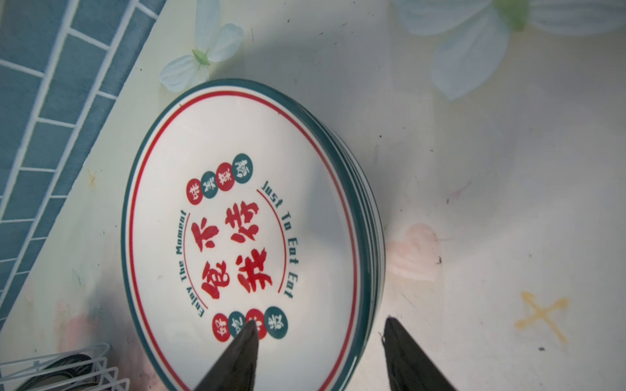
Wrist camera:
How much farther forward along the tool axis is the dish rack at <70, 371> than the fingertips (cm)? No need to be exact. I'd say 10 cm.
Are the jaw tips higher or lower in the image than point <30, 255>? In the image, the jaw tips appear lower than point <30, 255>.
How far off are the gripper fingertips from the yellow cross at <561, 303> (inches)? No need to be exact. The gap is 5 in.
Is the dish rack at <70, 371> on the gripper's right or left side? The answer is left.
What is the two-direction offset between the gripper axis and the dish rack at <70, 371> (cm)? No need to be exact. The gripper should go 30 cm to the left and 20 cm down.
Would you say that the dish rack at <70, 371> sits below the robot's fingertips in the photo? Yes.
